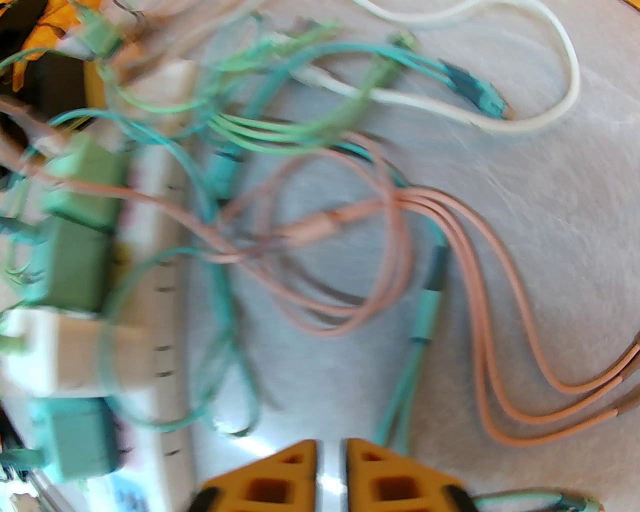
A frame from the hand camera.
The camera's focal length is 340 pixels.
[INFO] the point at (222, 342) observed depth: 15.6 centimetres
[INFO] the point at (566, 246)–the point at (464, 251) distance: 5.6 centimetres
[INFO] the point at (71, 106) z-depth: 12.4 centimetres
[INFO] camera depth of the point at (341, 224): 15.2 centimetres
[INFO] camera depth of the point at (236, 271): 16.3 centimetres
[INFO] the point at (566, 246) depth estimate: 12.6 centimetres
